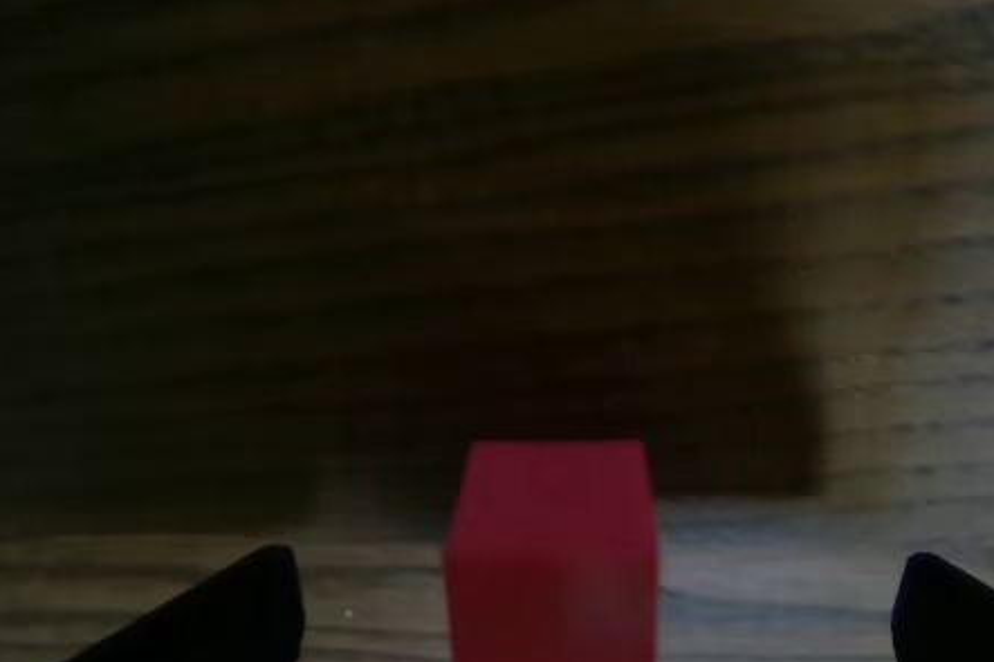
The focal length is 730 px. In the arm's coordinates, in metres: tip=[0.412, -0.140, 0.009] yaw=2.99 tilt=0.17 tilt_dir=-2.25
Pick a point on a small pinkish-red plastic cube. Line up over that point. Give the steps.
Small pinkish-red plastic cube: at (555, 573)
Going straight down, the gripper lands at: (589, 596)
Error right in the picture ~ -0.004 m
Error up in the picture ~ 0.014 m
Picture right, in the arm's axes = (cos(yaw), sin(yaw)) = (cos(2.99), sin(2.99)) = (-0.989, 0.151)
Picture up, in the arm's axes = (-sin(yaw), cos(yaw)) = (-0.151, -0.989)
Move = error right * picture right + error up * picture up = -0.004 * (-0.989, 0.151) + 0.014 * (-0.151, -0.989) = (0.002, -0.014) m
Goal = tip + move = (0.412, -0.140) + (0.002, -0.014) = (0.414, -0.154) m
Distance to move = sqrt(0.002**2 + (-0.014)**2) = 0.014 m
Already lined up (within 0.02 m)? 0.014 < 0.02, so yes
